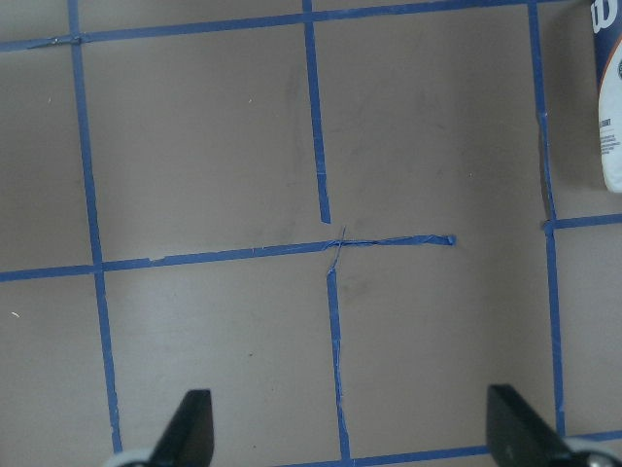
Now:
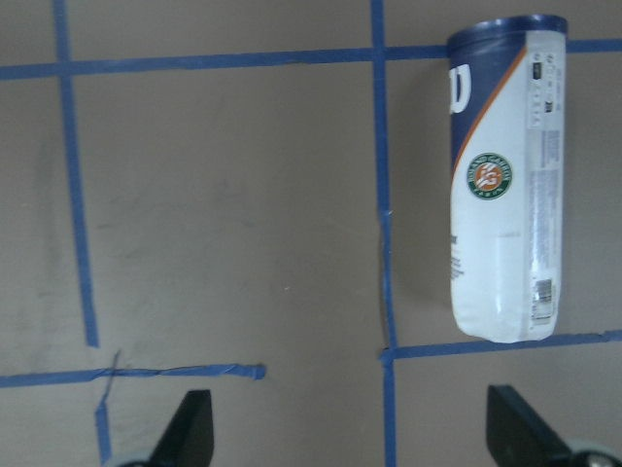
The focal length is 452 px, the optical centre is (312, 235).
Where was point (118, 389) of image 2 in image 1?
[344, 256]
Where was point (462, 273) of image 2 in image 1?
[617, 144]
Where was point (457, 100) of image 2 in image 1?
[604, 19]
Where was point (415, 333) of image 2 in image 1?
[569, 207]
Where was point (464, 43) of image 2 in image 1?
out of view
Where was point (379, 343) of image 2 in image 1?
[542, 217]
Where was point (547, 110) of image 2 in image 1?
out of view
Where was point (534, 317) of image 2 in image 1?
out of view
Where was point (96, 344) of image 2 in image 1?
[328, 221]
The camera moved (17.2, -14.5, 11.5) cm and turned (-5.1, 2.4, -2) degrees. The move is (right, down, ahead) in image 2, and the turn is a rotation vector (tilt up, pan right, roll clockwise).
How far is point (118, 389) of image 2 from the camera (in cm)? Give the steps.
In image 1: (344, 256)
Lens distortion: small
Corrected for the turn = (344, 256) rotated by (5.1, -2.4, 2) degrees = (325, 217)
Disparity in x = 325 - 118 = 207 px
Pixels from centre = 325 - 312 = 13 px
Depth = (focal length · move right - pixels from centre · move ahead) / disparity = (452 · 17.2 - 13 · 11.5) / 207 = (7774.4 - 149.5) / 207 = 7624.9 / 207 = 36.8 cm
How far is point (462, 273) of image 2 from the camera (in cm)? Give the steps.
In image 1: (617, 144)
Lens distortion: small
Corrected for the turn = (617, 144) rotated by (5.1, -2.4, 2) degrees = (600, 115)
Disparity in y = 115 - 273 = -158 px
Pixels from centre = 115 - 235 = -120 px
Depth = (focal length · move down - pixels from centre · move ahead) / disparity = (452 · (-14.5) - (-120) · 11.5) / (-158) = (-6554 - (-1380)) / (-158) = -5174 / (-158) = 32.7 cm
